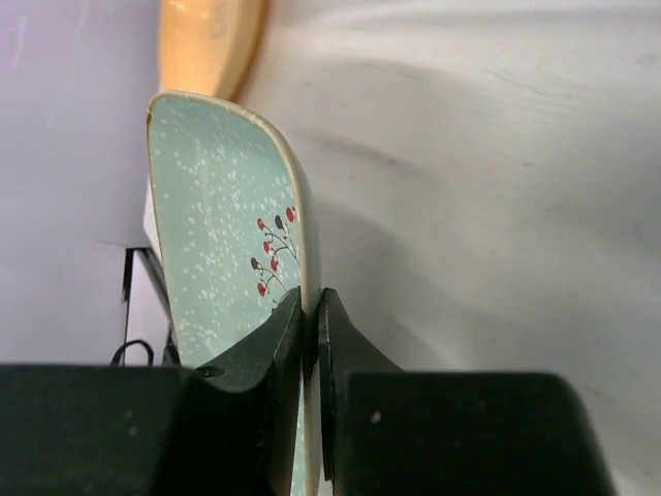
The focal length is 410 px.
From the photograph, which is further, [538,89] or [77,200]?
[77,200]

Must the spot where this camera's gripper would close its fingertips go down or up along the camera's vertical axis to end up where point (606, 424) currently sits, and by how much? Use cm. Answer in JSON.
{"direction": "down", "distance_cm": 3.6}

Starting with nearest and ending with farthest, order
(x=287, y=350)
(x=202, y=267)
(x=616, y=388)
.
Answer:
(x=287, y=350) < (x=616, y=388) < (x=202, y=267)

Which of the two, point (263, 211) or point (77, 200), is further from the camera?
point (77, 200)

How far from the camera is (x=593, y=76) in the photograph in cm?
12.5

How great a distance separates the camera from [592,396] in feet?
0.418

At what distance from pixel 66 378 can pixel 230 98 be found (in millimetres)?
324

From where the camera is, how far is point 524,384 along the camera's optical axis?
1.31 inches

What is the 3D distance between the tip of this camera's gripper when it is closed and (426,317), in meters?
0.059

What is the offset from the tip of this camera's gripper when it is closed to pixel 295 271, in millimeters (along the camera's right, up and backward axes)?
(-7, 10, -9)

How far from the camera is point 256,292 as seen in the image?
7.27 inches

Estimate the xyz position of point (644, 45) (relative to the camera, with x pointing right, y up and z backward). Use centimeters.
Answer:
(9.0, 6.0, -11.5)

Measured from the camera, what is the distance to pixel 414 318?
18.6cm

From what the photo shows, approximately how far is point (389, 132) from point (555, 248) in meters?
0.095

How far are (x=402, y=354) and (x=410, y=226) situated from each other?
0.061 meters

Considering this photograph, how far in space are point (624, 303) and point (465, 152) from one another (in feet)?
0.256

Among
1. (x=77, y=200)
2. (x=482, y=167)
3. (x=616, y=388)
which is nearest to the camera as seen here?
(x=616, y=388)

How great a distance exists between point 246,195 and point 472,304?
4.06 inches

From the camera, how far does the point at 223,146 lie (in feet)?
0.562

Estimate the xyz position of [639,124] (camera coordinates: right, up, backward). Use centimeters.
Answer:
(9.0, 3.8, -11.6)

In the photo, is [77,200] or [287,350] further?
[77,200]

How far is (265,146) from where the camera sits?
0.149 m

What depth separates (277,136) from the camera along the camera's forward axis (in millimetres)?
138

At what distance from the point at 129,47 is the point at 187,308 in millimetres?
434

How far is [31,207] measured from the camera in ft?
1.725

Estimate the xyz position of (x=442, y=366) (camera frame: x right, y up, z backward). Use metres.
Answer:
(0.048, -0.048, -0.174)

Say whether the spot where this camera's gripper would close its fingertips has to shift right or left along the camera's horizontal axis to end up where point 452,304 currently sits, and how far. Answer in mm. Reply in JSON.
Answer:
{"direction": "right", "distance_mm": 57}
